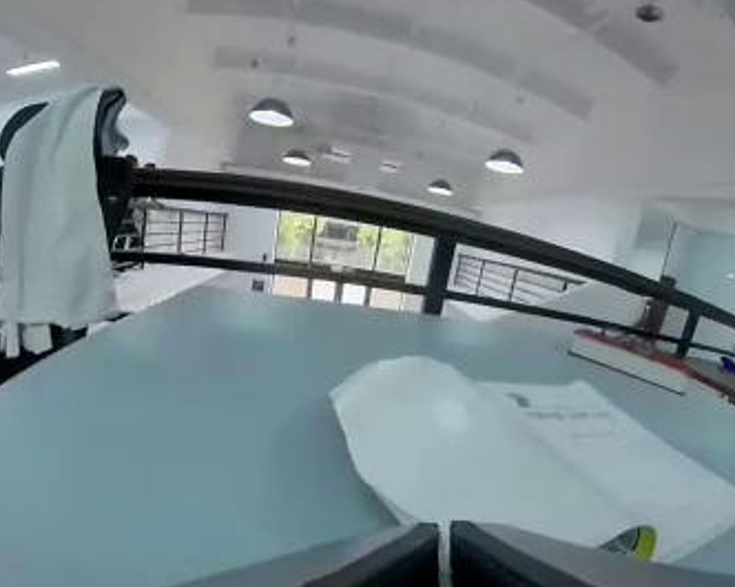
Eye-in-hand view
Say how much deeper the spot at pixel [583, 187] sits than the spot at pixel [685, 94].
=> around 1.62 m
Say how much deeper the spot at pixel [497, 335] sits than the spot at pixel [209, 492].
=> around 0.55 m
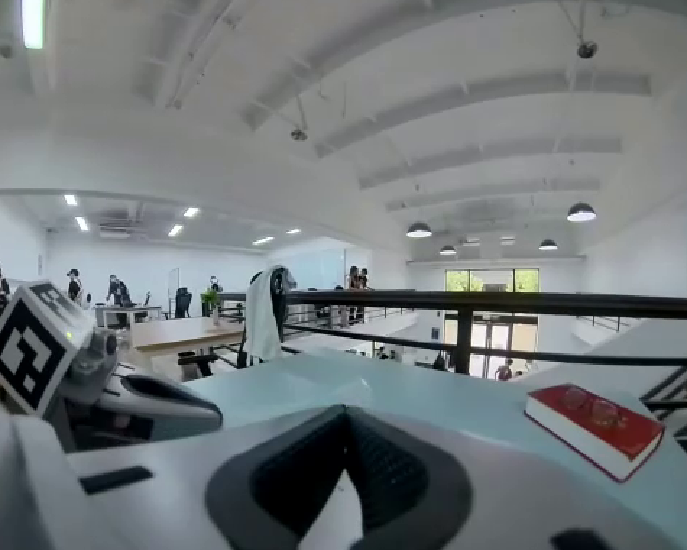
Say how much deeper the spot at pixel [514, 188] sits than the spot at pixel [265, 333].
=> around 3.05 m
